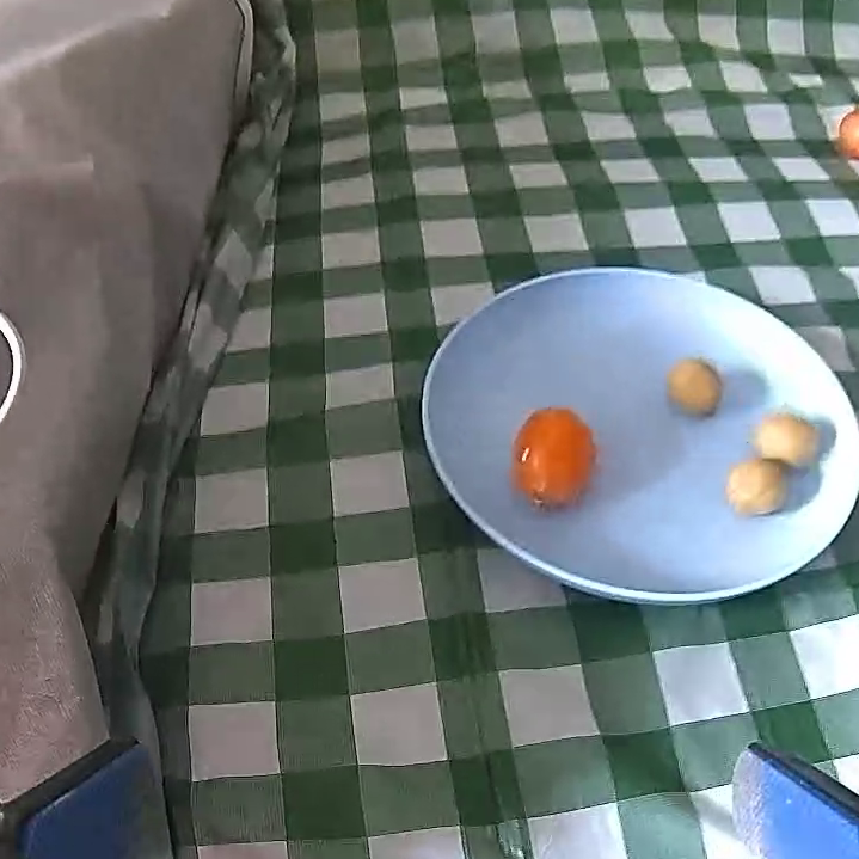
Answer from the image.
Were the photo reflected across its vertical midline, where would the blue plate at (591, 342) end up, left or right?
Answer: Left
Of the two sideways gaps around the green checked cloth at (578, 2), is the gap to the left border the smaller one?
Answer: No
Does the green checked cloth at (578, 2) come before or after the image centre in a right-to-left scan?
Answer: Before
